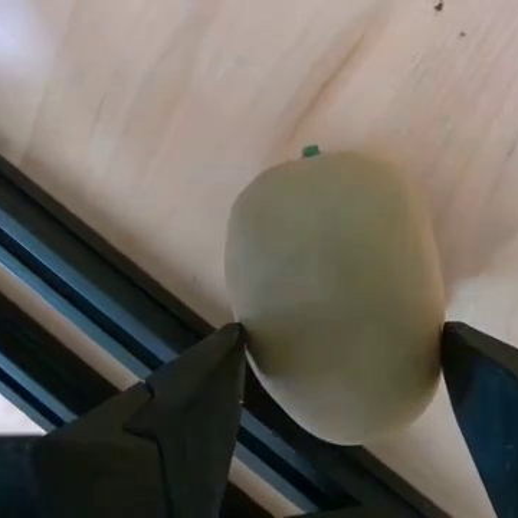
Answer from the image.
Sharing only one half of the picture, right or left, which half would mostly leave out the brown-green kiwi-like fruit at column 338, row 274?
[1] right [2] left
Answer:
2
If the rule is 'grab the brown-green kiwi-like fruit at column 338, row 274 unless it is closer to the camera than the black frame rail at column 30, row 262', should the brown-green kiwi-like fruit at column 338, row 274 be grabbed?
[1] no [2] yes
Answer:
1
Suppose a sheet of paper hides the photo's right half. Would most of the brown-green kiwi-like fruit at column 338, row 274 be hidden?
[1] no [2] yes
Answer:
2
